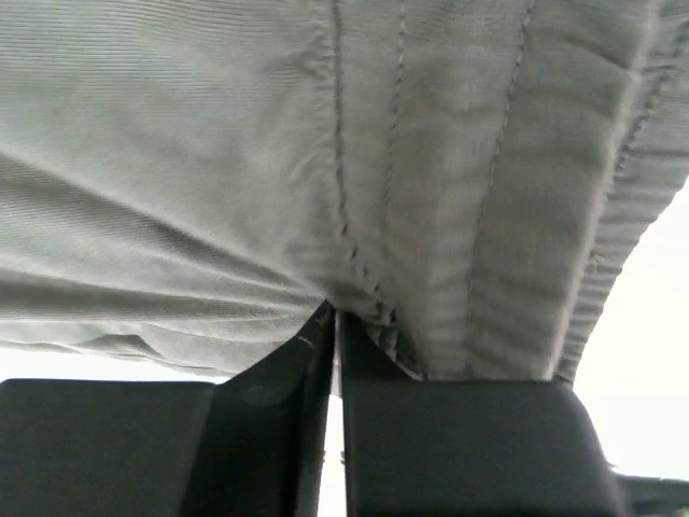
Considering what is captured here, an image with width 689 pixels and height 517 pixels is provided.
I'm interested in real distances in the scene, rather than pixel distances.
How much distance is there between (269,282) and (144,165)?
47 mm

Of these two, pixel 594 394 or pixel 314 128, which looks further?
pixel 594 394

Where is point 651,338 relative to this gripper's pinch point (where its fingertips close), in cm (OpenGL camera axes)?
(11.4, -1.1, -0.2)

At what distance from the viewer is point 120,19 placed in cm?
8.5

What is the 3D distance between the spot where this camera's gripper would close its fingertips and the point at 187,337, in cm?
6.1

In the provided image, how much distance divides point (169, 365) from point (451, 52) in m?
0.16

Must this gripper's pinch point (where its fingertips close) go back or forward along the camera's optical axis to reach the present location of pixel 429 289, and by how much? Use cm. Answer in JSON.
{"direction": "back", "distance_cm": 4.0}

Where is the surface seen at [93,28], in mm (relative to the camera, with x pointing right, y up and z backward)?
(-54, 47, -86)

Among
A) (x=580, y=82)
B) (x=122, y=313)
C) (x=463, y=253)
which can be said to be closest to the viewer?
(x=580, y=82)

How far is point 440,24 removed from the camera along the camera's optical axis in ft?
0.27

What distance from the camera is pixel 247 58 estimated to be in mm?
89

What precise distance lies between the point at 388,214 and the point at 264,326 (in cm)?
6.4

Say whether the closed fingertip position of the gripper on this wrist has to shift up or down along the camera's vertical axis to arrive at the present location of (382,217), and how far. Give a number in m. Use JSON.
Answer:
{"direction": "up", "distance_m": 0.029}

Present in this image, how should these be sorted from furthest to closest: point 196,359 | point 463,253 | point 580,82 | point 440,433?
1. point 196,359
2. point 463,253
3. point 580,82
4. point 440,433

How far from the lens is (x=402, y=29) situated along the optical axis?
0.08 m

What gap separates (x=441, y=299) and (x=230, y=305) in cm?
7.1

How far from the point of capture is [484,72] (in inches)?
3.37

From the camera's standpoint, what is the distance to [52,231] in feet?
0.41

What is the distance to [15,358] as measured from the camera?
0.19 metres

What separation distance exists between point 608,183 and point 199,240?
105mm

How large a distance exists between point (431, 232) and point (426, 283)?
0.56 inches

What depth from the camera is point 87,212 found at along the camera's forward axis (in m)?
0.12

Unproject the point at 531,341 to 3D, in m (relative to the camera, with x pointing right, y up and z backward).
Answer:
(0.046, -0.022, -0.108)

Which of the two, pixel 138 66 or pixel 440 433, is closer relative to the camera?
pixel 440 433

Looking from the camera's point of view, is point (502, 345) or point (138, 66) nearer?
point (138, 66)

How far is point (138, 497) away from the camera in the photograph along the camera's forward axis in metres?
0.03

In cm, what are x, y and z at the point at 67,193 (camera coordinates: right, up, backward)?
(-7.9, 1.7, -11.5)
